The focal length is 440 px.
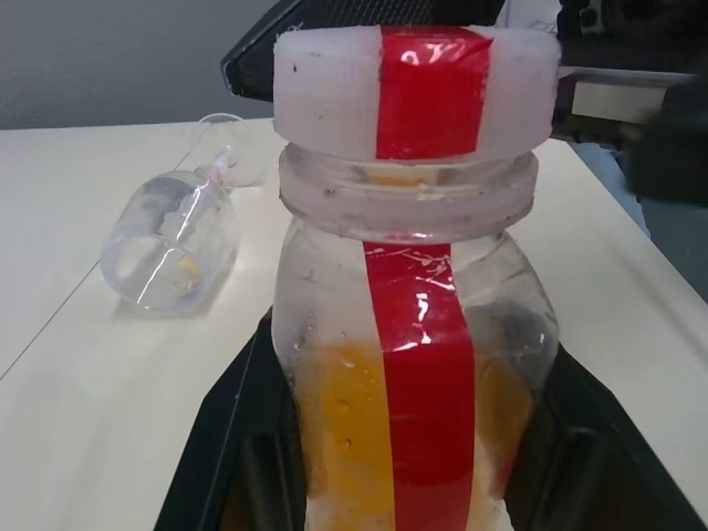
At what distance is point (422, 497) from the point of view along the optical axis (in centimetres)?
6.4

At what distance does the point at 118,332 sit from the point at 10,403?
61mm

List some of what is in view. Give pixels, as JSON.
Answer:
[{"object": "wine glass", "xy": [178, 238]}]

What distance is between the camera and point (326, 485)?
0.068 meters

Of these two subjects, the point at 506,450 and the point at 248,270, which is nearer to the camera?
the point at 506,450

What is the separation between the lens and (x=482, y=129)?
5.6 cm

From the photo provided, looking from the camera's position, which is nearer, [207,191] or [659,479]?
[659,479]

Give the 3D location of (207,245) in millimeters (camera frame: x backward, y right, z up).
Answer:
(-296, -101, 13)

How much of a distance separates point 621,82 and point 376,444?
0.251ft

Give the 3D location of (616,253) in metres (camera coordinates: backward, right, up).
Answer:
(-0.296, 0.176, 0.007)

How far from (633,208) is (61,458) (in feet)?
1.310

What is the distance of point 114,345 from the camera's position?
0.254 metres

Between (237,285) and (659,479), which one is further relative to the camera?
(237,285)

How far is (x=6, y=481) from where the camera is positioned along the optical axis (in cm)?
19.1

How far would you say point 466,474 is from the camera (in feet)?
0.207

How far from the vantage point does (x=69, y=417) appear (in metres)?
0.216

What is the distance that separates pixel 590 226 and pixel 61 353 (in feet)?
1.180

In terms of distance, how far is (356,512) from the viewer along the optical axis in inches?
2.65
